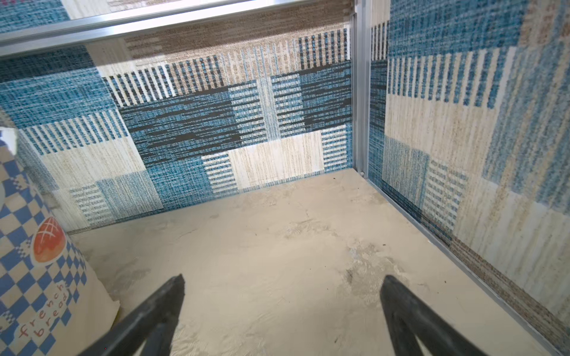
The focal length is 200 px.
Could you tell me how far apart the surface at (48, 241) and the surface at (253, 160) really are, in cm? Number only.
40.1
Compute the depth of the surface at (422, 236) in camera coordinates. Give it in cm. Number only.
32.4
Can you tell how far the surface at (440, 334) is from the camera, in cm? Number only.
6.3
Tell me the distance from the viewpoint to the surface at (285, 124). Give it in cm. Number only.
52.6
For the surface at (479, 236) and the surface at (253, 160), which is farther from the camera?
surface at (253, 160)
